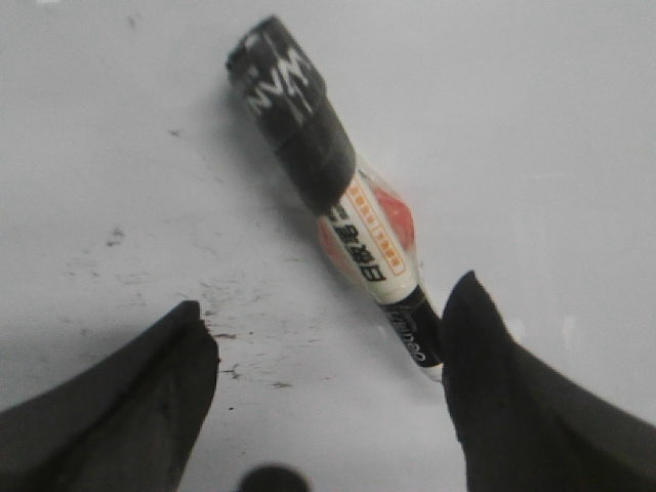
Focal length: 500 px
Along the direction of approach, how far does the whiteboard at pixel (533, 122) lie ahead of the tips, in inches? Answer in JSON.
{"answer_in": 2.2}
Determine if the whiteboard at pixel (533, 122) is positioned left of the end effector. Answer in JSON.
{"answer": false}
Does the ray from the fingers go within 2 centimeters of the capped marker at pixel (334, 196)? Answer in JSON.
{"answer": false}
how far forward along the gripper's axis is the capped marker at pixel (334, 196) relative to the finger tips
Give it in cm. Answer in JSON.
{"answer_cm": 3.0}
